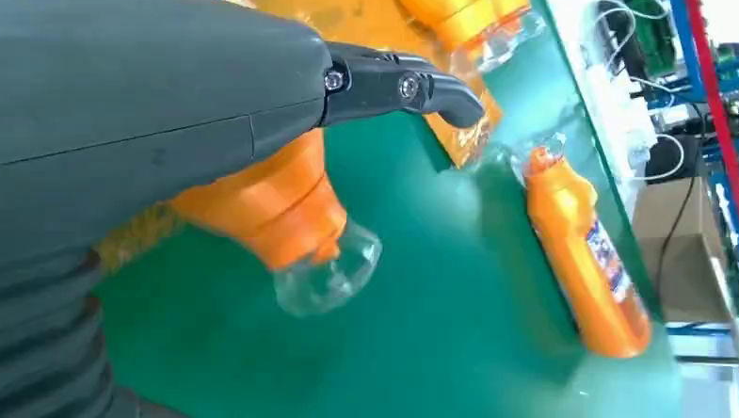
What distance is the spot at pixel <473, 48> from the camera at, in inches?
14.3 inches
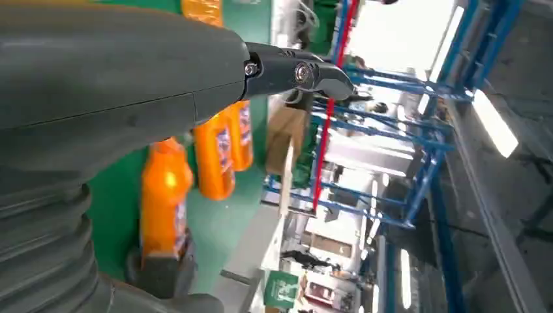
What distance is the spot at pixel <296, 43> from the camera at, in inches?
45.2 inches
